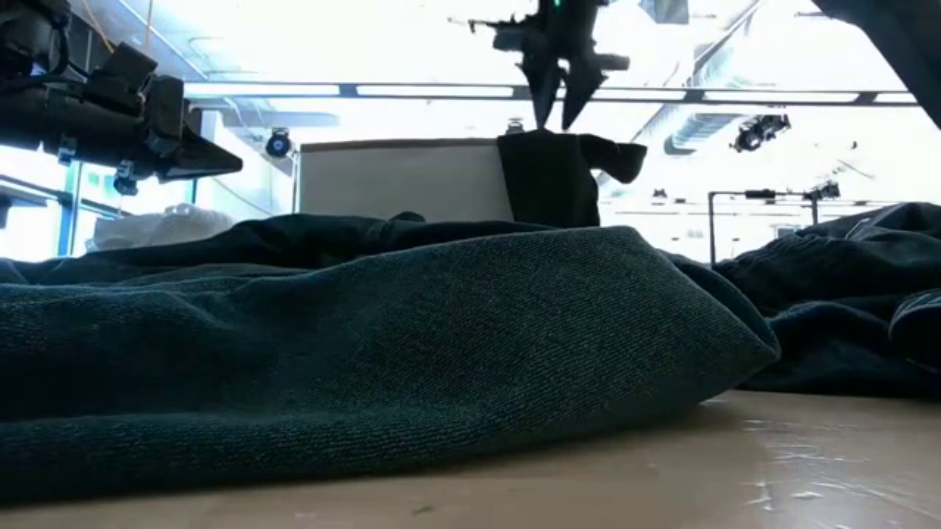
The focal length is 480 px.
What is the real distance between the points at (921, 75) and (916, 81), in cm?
0.9
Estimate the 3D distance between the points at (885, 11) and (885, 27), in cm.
1.5
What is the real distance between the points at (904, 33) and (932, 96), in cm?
5.9
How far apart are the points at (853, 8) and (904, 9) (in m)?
0.041
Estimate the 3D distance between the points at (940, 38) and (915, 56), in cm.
1.8
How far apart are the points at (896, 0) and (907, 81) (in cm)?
7.0
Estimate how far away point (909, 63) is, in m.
0.414
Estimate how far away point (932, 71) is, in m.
0.395
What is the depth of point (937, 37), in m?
0.394
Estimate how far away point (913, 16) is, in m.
0.401
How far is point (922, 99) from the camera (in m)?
0.420
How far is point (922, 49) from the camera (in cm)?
39.7
